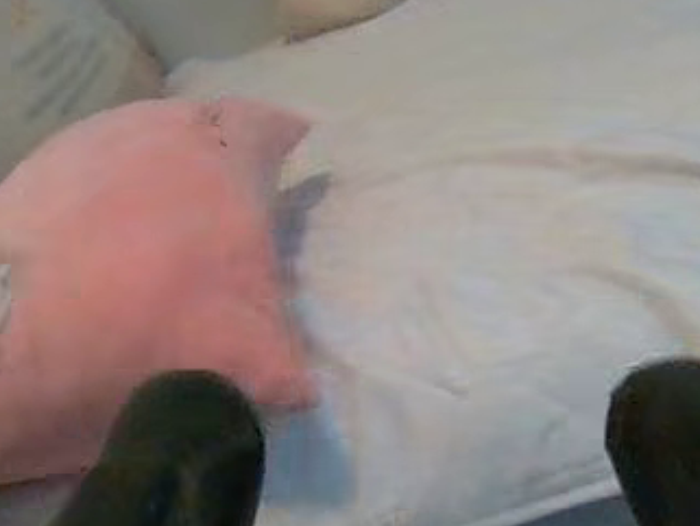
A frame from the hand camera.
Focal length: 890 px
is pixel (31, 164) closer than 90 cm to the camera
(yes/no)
Yes

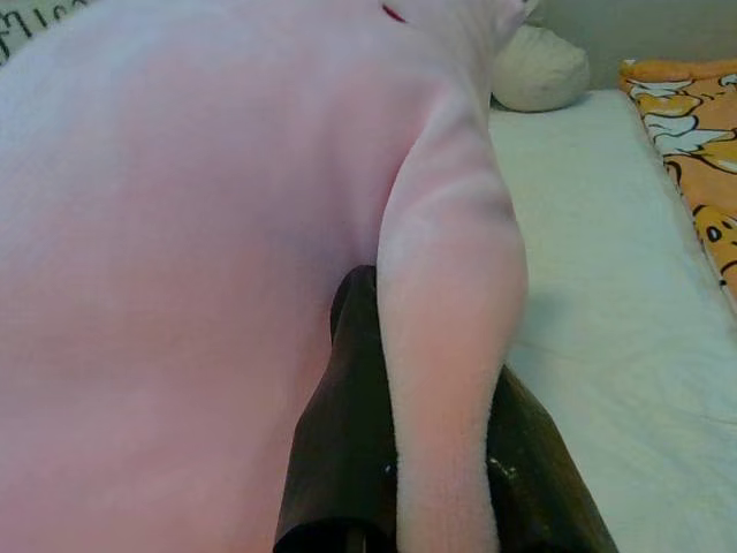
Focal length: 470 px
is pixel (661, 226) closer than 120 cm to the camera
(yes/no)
Yes

